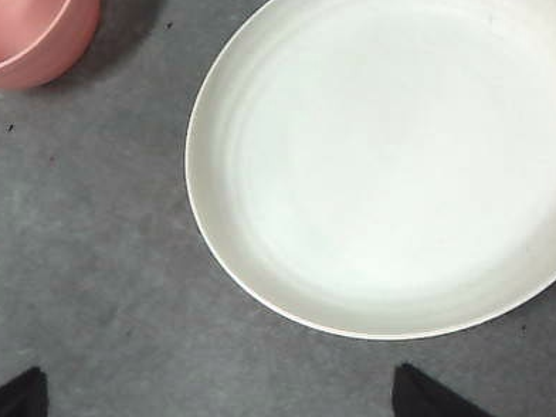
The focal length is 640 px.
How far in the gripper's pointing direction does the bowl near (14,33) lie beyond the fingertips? 13.8 inches
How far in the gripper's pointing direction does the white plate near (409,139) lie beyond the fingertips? 8.3 inches
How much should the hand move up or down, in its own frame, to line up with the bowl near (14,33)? Up by 1.6 inches
